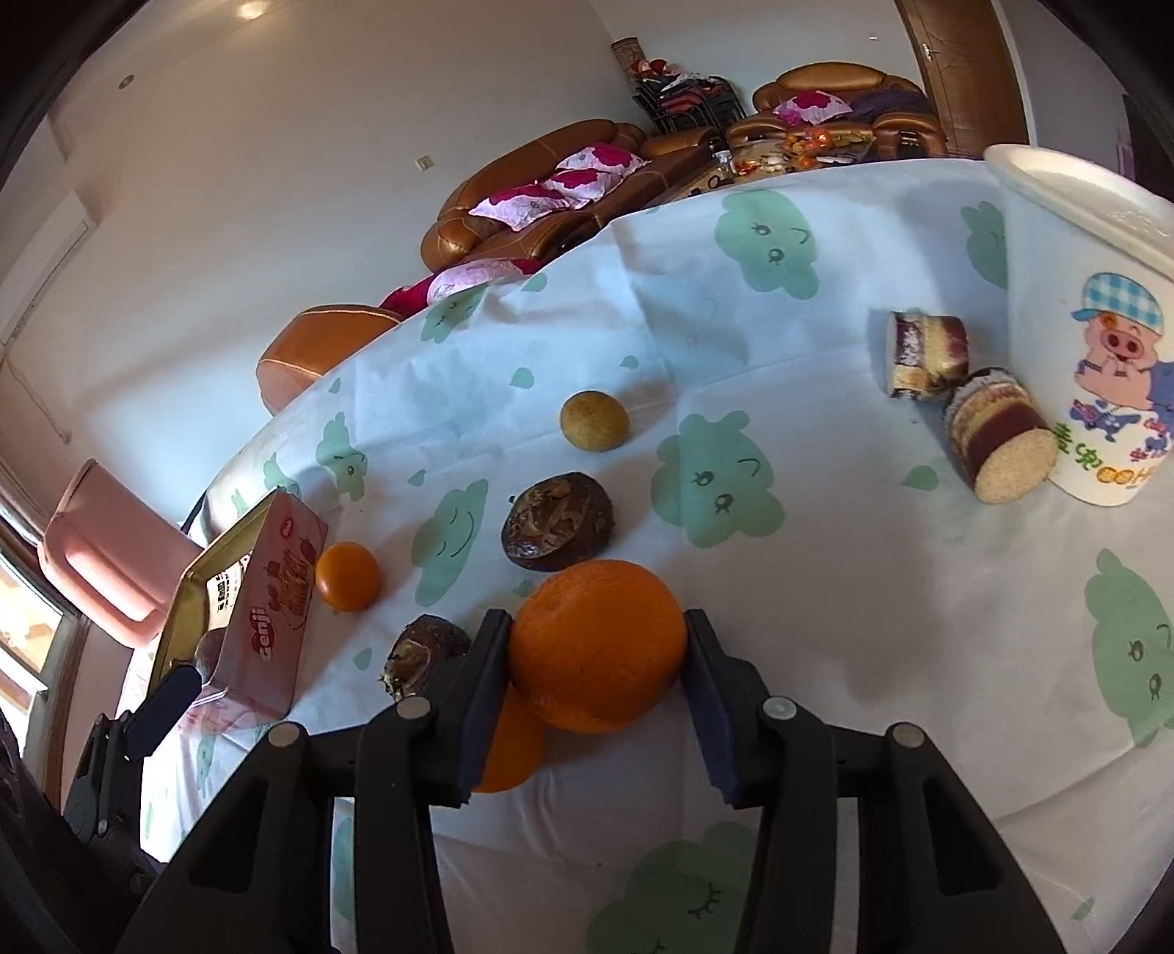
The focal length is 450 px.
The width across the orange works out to 4.4 cm.
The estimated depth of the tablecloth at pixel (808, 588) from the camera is 12.0 cm.
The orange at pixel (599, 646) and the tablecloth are 6.7 cm apart.
